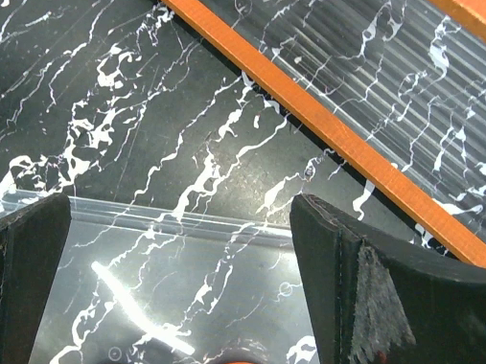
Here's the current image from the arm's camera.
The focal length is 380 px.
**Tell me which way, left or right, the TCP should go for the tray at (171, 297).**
left

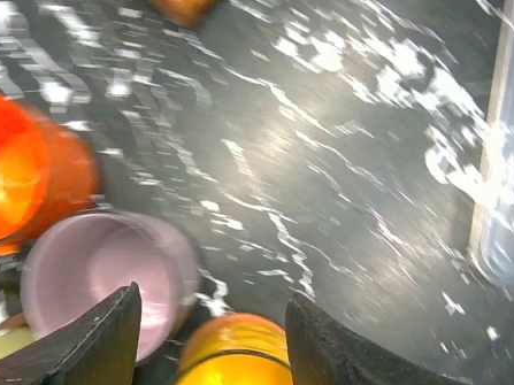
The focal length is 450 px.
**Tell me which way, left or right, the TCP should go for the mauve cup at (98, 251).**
left

